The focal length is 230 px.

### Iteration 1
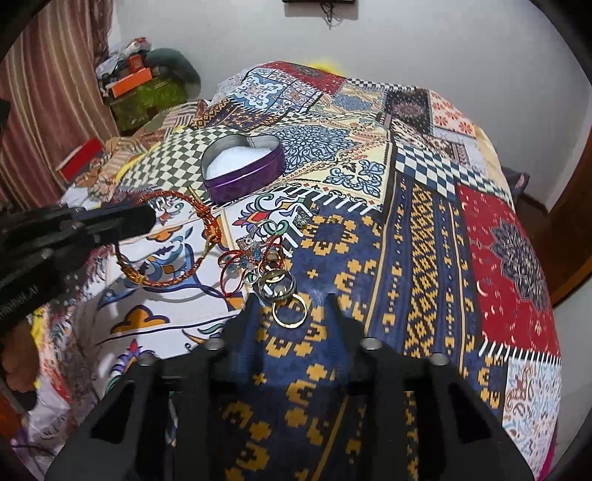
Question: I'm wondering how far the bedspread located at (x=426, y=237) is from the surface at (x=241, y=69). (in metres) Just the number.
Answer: 1.597


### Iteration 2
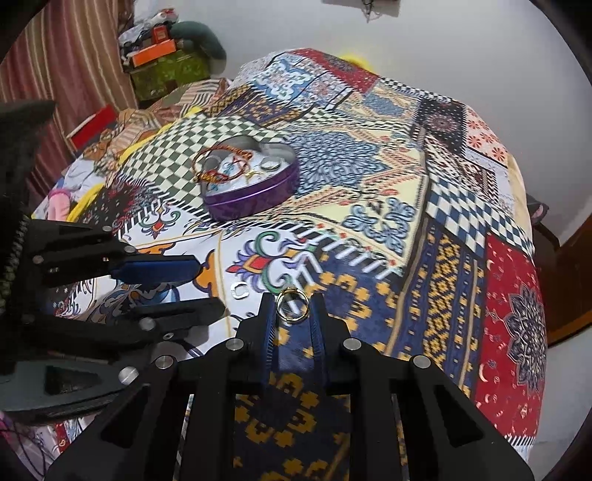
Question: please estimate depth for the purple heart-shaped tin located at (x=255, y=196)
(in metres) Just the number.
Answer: 0.199

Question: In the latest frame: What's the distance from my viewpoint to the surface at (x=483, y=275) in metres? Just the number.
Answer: 0.154

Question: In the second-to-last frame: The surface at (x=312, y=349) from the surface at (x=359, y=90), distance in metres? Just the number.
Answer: 0.755

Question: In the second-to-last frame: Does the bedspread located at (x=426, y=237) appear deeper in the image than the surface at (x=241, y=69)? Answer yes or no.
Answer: no

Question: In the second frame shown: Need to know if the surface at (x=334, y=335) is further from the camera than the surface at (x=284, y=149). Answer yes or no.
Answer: no

